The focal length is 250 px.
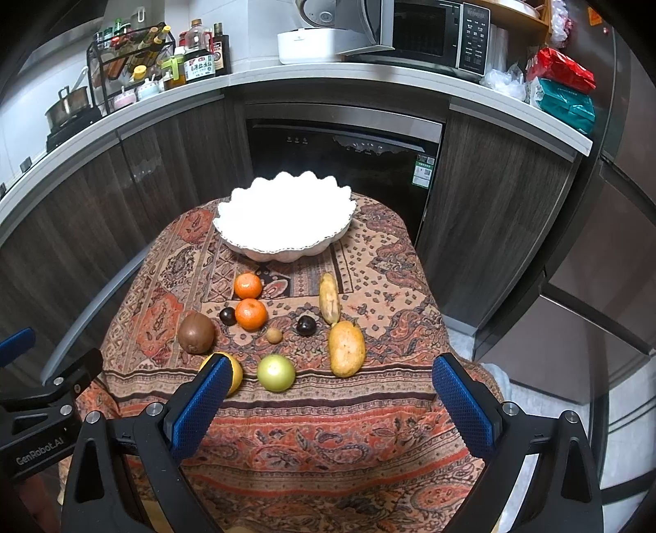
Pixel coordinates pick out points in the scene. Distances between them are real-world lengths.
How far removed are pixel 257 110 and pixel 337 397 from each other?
777 millimetres

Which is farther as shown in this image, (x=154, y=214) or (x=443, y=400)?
(x=154, y=214)

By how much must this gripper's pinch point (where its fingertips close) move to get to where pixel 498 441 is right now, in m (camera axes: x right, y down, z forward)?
(0.051, 0.013, -0.075)

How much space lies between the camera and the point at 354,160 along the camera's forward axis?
619 millimetres

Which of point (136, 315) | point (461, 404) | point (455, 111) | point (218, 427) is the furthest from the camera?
point (455, 111)

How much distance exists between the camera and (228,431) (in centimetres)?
26.3

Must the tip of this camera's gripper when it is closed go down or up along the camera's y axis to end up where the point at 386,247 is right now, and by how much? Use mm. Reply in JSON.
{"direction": "up", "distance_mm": 106}

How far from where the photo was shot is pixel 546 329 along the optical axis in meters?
0.502

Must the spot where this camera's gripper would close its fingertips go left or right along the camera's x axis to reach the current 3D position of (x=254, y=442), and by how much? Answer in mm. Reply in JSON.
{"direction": "left", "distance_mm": 96}

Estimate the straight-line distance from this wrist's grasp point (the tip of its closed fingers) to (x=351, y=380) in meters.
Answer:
0.209

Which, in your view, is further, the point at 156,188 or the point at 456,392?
the point at 156,188

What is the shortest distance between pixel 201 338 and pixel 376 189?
0.565 metres

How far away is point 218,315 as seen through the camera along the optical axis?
1.260 ft

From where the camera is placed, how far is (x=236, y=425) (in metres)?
0.269

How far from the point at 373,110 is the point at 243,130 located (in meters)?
0.450

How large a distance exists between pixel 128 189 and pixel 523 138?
93.4 cm

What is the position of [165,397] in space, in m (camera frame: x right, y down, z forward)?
(-0.240, 0.166, 0.279)

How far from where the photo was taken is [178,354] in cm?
32.9

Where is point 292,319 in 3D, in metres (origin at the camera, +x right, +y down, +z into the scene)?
(-0.059, 0.057, 0.382)

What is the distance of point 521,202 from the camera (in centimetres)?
45.8

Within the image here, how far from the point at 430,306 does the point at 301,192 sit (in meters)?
0.388

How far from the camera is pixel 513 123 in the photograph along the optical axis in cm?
34.8

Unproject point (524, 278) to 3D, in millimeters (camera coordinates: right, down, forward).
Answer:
(557, -10, 576)

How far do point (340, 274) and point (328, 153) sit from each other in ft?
1.298

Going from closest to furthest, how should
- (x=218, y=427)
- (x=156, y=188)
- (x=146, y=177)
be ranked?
1. (x=218, y=427)
2. (x=146, y=177)
3. (x=156, y=188)

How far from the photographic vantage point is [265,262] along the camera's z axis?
46.6 centimetres

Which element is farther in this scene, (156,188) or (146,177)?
(156,188)
